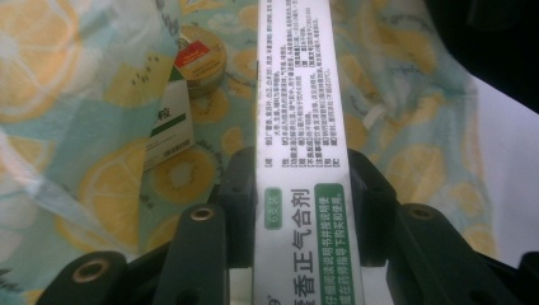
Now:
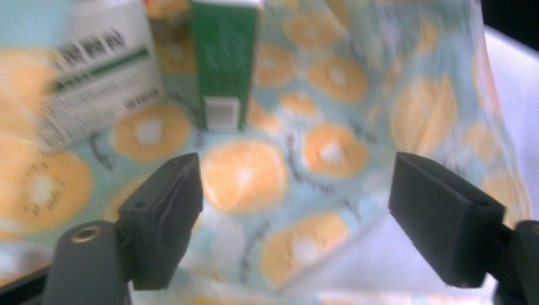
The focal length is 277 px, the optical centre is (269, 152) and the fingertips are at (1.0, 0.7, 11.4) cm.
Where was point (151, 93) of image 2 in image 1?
[184, 143]
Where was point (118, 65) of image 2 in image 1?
[163, 127]
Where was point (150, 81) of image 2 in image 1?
[184, 135]
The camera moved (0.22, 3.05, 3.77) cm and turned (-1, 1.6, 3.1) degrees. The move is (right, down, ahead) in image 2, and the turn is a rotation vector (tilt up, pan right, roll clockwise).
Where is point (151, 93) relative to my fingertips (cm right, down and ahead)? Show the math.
Same point in image 1: (184, 143)
Lens distortion: small
Without the rotation = (184, 143) rotated by (1, -1.6, -3.1) degrees = (175, 143)
Parallax in y = 143 - 93 = 50 px
Pixels from centre = 143 - 152 = -9 px
Depth = (focal length * move down - pixels from centre * move ahead) / parallax = (277 * 3.05 - (-9) * 3.77) / 50 = (844.85 - (-33.93)) / 50 = 878.78 / 50 = 17.6 cm
Right of the camera = (x - centre x) * depth / focal length = (151 - 269) * 17.6 / 277 = -7.5 cm
Down from the camera = (y - centre y) * depth / focal length = (93 - 152) * 17.6 / 277 = -3.7 cm
From the fingertips = (right, down, depth) - fingertips = (-7.5, -3.7, 17.6) - (1.0, 0.7, 11.4) = (-8.5, -4.4, 6.2) cm
Would the fingertips close on that exact spot? no
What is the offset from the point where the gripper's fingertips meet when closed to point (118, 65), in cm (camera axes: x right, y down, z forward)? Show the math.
Same point in image 1: (163, 127)
Lens distortion: small
Without the rotation = (163, 127) rotated by (1, -1.6, -3.1) degrees = (153, 128)
Parallax in y = 128 - 65 = 63 px
Pixels from centre = 128 - 152 = -24 px
Depth = (focal length * move down - pixels from centre * move ahead) / parallax = (277 * 3.05 - (-24) * 3.77) / 63 = (844.85 - (-90.48)) / 63 = 935.33 / 63 = 14.8 cm
Right of the camera = (x - centre x) * depth / focal length = (118 - 269) * 14.8 / 277 = -8.1 cm
Down from the camera = (y - centre y) * depth / focal length = (65 - 152) * 14.8 / 277 = -4.6 cm
From the fingertips = (right, down, depth) - fingertips = (-8.1, -4.6, 14.8) - (1.0, 0.7, 11.4) = (-9.1, -5.3, 3.4) cm
Would the fingertips close on that exact spot? no
